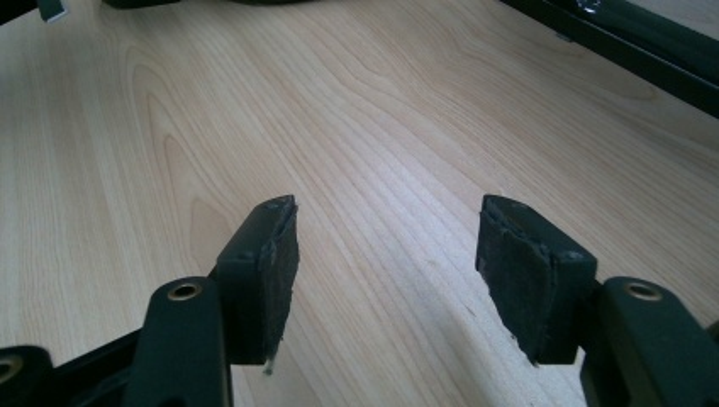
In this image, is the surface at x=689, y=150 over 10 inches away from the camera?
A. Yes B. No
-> B
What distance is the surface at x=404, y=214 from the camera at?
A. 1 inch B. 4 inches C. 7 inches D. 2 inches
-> C
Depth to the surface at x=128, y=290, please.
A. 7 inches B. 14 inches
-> A
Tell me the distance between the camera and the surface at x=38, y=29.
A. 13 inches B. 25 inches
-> A
